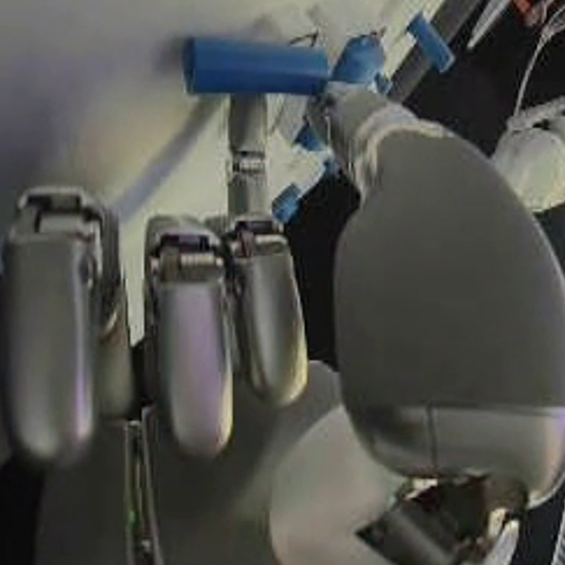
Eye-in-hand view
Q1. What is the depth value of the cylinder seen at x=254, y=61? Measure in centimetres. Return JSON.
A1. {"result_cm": 8.9}

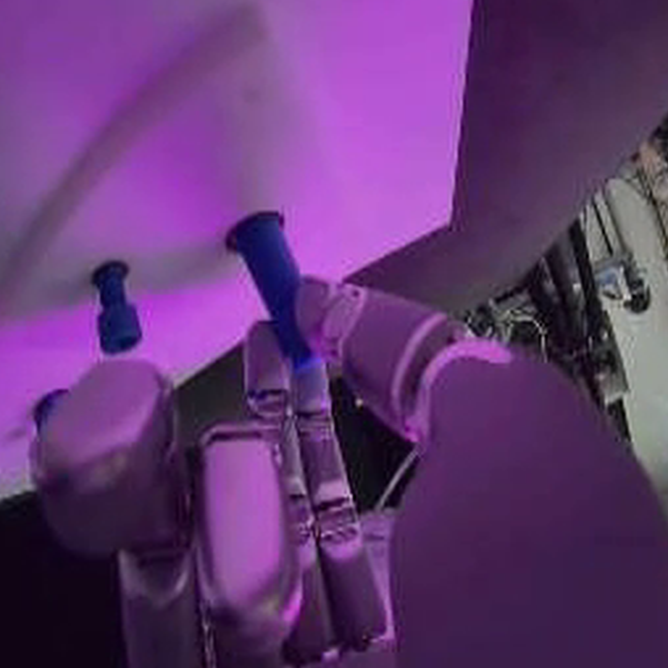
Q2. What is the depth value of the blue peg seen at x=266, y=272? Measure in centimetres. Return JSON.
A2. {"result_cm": 12.1}

